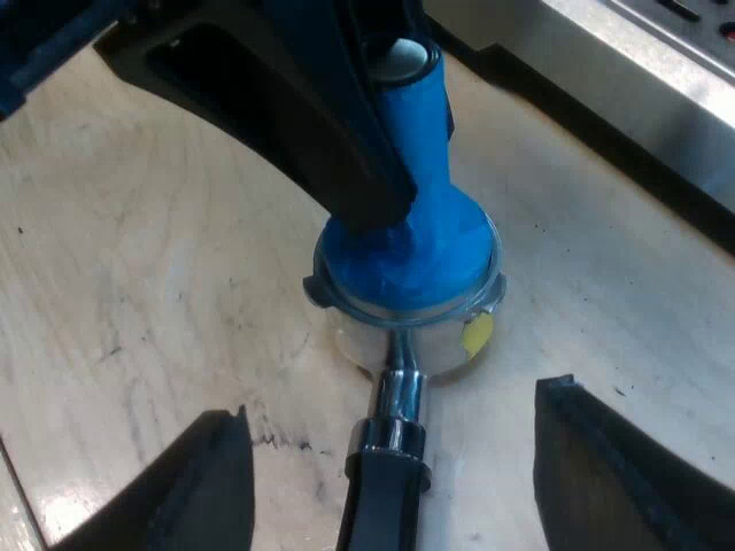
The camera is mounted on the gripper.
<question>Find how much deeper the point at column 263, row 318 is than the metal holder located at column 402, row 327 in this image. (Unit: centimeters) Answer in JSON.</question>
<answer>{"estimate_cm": 5.3}</answer>
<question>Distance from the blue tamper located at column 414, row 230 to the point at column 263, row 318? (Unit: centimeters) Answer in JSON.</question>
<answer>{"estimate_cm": 8.8}</answer>
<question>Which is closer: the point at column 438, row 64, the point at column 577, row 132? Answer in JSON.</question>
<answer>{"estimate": "point at column 438, row 64"}</answer>
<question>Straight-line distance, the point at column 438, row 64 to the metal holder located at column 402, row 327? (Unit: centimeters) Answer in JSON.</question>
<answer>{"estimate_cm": 7.5}</answer>
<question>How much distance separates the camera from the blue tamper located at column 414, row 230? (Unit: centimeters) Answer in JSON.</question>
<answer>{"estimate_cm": 19.0}</answer>
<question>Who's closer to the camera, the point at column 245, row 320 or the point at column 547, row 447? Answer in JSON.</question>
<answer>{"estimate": "point at column 547, row 447"}</answer>
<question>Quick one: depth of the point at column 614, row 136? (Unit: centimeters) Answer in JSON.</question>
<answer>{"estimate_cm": 26.8}</answer>
